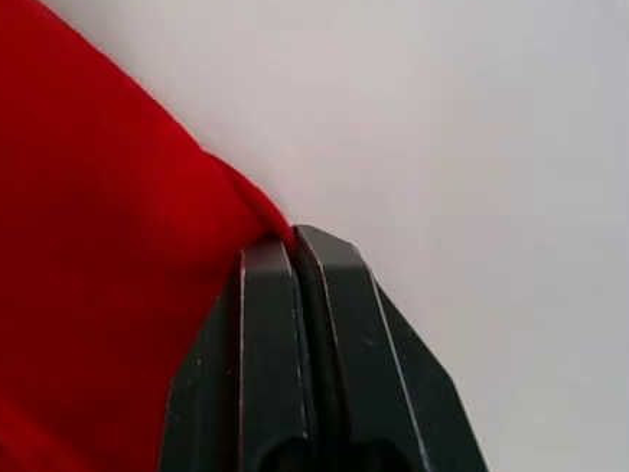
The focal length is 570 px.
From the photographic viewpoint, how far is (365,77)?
4.53 inches

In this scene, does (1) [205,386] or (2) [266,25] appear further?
(2) [266,25]

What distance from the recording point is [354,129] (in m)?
0.112

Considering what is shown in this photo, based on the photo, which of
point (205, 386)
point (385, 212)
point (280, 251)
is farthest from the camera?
point (385, 212)

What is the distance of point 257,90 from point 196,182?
0.022 m

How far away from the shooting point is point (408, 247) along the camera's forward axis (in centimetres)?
11.6

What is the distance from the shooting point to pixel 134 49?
0.316ft

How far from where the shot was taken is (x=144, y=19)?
0.322 ft

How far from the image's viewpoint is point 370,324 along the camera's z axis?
0.223 ft

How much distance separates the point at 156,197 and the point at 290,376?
0.143ft

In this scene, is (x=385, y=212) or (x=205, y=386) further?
(x=385, y=212)

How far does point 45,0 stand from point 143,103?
0.082 ft

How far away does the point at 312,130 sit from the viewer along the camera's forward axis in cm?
10.8

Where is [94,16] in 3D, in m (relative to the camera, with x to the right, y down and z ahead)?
(-0.039, -0.039, 0.095)

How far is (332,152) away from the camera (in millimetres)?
110

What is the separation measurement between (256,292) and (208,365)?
0.037 ft

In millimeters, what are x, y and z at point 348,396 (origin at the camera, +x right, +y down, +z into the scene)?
(3, 17, 61)

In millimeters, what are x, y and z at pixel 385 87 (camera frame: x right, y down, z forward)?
(15, -31, 117)

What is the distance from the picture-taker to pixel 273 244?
0.090m

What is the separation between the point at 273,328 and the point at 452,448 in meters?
0.022

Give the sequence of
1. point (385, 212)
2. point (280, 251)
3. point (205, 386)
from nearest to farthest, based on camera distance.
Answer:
point (205, 386) → point (280, 251) → point (385, 212)
